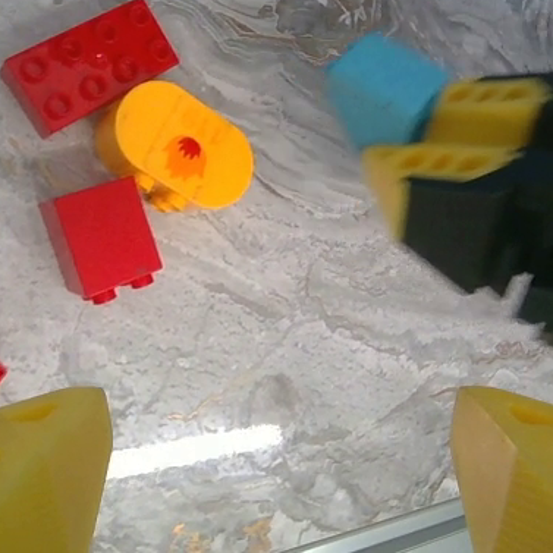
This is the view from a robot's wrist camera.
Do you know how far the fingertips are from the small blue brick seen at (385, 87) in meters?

0.158 meters

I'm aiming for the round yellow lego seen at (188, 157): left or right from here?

left

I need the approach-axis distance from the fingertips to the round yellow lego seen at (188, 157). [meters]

0.151 meters

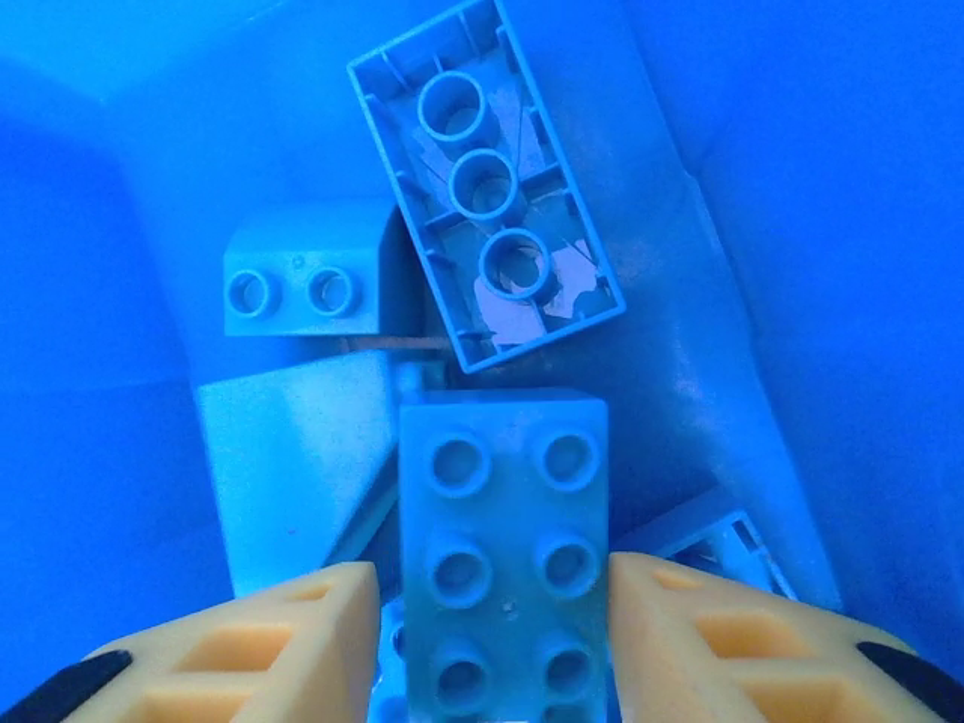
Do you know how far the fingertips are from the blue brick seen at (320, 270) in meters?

0.061 meters

